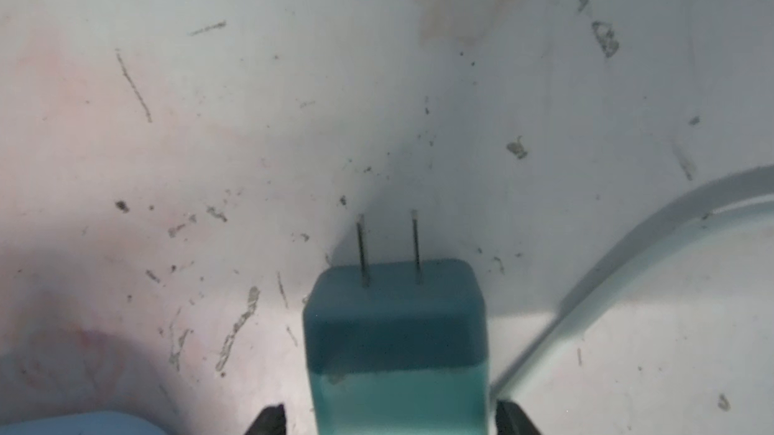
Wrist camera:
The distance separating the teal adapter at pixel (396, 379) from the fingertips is 1.0cm.
